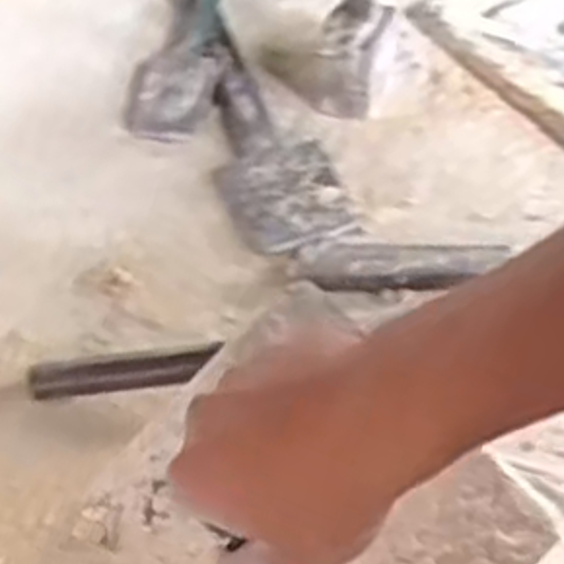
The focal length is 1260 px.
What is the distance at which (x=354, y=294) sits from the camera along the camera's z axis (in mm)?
837

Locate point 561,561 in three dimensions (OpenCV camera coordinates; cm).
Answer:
(15.6, 15.7, 72.0)

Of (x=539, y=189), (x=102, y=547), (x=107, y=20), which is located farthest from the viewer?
(x=107, y=20)

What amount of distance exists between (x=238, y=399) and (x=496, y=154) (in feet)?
1.653

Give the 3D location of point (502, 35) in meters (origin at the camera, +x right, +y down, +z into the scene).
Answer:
(0.167, -0.187, 0.974)

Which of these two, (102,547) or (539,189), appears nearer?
(102,547)

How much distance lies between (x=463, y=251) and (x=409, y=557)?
360mm

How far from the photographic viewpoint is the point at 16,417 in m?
0.778

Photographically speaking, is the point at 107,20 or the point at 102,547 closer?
the point at 102,547

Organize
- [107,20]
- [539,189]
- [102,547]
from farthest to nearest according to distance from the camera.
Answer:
[107,20] > [539,189] > [102,547]

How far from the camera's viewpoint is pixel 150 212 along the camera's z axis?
0.894 meters

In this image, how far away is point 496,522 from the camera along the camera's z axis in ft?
1.668

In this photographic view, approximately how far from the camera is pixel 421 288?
0.834 meters

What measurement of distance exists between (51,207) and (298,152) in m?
0.182

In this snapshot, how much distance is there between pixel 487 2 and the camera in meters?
0.998

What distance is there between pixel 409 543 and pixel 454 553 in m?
0.020

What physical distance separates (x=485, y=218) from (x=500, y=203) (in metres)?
0.018

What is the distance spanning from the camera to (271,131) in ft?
3.046

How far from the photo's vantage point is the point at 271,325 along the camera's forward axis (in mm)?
583

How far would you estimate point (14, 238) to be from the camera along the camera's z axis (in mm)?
875

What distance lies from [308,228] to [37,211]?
7.61 inches

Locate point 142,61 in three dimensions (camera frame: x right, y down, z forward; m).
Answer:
(-0.107, -0.170, 0.966)
